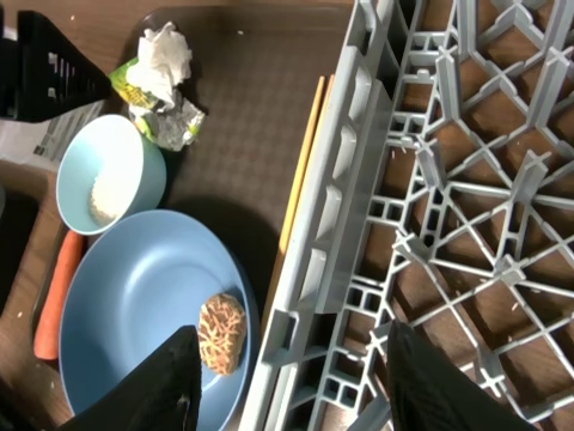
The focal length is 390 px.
**Is it more than 20 centimetres from the camera to pixel (120, 267)? Yes or no?**
yes

**quick check: pixel (400, 178) or pixel (108, 271) closer to cam?**
Out of pixel (400, 178) and pixel (108, 271), closest to the camera is pixel (400, 178).

**Who is nearer to the camera, pixel (124, 72) or pixel (335, 201)?**
Pixel (124, 72) and pixel (335, 201) differ in depth, and the closer of them is pixel (335, 201).

**For this image, is the camera closer to pixel (463, 280) or not, when compared with pixel (133, 119)? Yes or no?**
yes

**How far does pixel (108, 271) sit from pixel (400, 178)?**
The Euclidean distance from pixel (400, 178) to pixel (108, 271) measures 27.3 centimetres.

**Length of the straight line joining pixel (120, 267) and pixel (133, 119)?**
From pixel (120, 267) to pixel (133, 119) it is 14.0 centimetres.

**Distance from pixel (463, 280) to pixel (124, 72)?**
Measured point to point, pixel (124, 72) and pixel (463, 280) are 38.7 centimetres apart.

